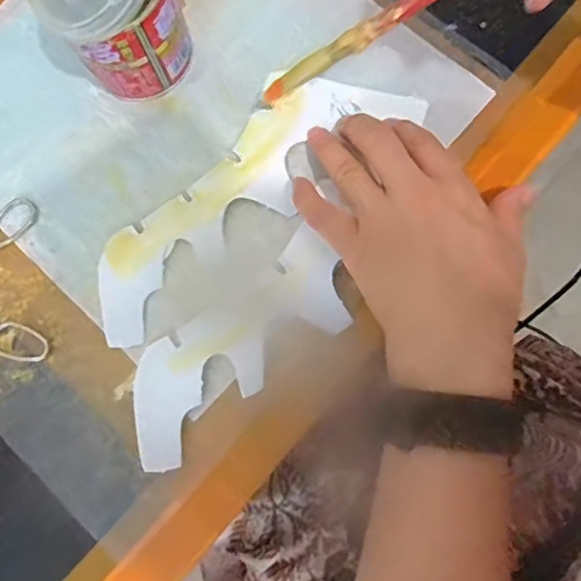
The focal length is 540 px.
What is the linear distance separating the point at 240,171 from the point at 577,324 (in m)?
1.087

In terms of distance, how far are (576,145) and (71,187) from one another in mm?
1046

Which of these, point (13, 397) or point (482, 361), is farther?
point (13, 397)

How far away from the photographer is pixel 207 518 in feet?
0.968

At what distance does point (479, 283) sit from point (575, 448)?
0.179 m

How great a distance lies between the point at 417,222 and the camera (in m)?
0.251

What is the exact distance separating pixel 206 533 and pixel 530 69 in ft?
1.077

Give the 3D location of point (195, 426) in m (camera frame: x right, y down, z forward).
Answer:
(-0.051, 0.072, 0.295)

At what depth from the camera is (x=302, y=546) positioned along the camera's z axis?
1.390 feet

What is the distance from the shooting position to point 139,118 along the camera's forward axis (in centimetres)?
31.9

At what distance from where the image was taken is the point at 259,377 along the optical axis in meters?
0.297

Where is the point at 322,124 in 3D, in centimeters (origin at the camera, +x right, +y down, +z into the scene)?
(1.9, -9.9, 31.9)

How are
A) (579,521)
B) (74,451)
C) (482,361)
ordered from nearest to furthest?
(482,361)
(74,451)
(579,521)

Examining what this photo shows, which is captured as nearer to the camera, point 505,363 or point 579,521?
point 505,363

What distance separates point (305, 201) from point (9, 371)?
189 millimetres

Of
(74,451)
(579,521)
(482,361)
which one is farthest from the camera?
(579,521)

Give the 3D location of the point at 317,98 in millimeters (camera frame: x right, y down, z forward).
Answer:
(16, -116, 322)

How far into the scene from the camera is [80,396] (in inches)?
11.70

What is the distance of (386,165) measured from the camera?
0.880ft

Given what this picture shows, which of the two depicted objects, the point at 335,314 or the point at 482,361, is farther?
the point at 335,314

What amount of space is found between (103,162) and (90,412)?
0.144 metres

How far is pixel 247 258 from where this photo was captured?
304 mm

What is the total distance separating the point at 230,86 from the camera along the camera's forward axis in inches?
12.73
